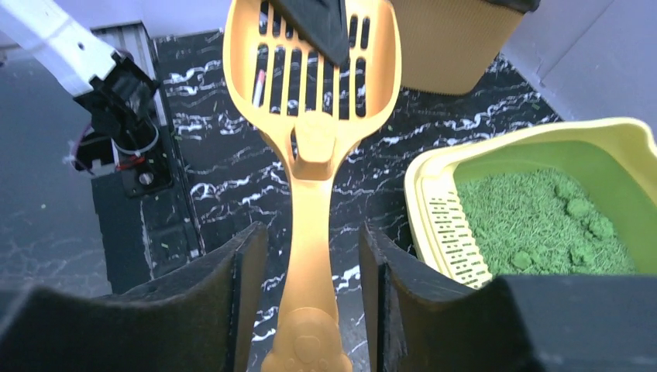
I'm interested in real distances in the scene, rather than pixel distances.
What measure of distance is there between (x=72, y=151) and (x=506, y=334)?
0.65 meters

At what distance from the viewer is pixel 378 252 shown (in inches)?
4.11

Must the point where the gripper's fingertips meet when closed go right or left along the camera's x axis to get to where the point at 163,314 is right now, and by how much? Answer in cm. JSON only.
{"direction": "left", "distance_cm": 1.9}

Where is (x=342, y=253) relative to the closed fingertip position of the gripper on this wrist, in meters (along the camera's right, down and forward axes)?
(0.027, 0.073, 0.332)

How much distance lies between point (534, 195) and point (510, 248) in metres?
0.11

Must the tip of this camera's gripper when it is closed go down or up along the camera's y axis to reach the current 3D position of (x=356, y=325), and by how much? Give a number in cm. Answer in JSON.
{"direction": "down", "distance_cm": 15.8}

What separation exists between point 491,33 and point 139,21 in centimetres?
67.3

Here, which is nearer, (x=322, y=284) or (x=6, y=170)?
(x=322, y=284)

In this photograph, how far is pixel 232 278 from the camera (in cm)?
9.5

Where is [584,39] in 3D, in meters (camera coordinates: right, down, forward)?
(0.469, -0.276, 0.610)

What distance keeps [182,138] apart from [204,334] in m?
0.54

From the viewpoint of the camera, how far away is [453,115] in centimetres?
63.6

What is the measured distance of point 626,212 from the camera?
19.57 inches

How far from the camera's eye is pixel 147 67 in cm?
63.5

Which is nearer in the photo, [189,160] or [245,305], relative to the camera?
[245,305]

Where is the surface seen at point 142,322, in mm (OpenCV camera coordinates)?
(-27, 20, 49)

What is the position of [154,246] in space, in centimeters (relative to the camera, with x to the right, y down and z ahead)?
(-24.2, 7.9, 46.3)

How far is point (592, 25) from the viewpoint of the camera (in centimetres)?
59.2

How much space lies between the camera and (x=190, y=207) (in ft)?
1.63

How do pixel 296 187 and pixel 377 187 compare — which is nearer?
pixel 296 187

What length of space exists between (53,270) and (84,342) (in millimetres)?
520

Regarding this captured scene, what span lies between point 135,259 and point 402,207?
390 mm

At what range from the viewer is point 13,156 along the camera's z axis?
51.2cm

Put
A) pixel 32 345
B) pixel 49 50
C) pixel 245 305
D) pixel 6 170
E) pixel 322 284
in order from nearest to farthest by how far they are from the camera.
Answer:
pixel 32 345
pixel 245 305
pixel 322 284
pixel 49 50
pixel 6 170

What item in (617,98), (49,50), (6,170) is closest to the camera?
(49,50)

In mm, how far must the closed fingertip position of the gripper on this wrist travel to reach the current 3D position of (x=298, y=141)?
40

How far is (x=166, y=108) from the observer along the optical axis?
587 mm
